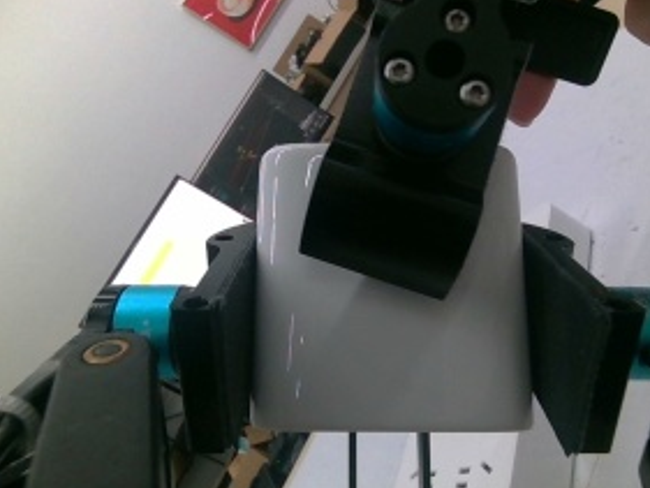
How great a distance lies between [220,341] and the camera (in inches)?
2.52

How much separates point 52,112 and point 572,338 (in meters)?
3.431

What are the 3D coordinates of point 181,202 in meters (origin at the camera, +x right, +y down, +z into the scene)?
(-0.505, -0.146, 1.793)

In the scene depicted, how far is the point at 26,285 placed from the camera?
2.955 meters

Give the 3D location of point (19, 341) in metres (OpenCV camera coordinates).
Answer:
(-1.781, 0.568, 2.956)

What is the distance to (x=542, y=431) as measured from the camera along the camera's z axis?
19.9 cm

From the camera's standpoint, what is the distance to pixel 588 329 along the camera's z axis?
6.2 cm

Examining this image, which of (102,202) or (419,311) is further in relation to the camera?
(102,202)

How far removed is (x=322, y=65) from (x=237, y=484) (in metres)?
2.309

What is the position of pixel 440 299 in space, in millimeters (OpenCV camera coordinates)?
(17, 8, 74)

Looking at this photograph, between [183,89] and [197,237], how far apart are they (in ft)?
5.529

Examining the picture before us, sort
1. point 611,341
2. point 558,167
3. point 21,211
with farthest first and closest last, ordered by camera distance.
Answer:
point 21,211, point 558,167, point 611,341

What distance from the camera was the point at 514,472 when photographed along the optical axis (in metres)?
0.186

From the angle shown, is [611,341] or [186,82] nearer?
[611,341]

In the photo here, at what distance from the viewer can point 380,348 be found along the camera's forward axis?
7.4cm

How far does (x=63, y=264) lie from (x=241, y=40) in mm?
1748

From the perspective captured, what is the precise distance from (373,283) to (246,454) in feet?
8.803

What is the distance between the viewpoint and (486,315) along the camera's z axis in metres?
0.075

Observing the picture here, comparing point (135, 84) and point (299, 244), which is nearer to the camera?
point (299, 244)

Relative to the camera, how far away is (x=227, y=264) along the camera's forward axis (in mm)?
75

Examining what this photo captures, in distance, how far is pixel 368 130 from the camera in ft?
0.294

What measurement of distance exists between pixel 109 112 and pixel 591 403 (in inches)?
131.97

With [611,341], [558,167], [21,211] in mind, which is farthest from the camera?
[21,211]
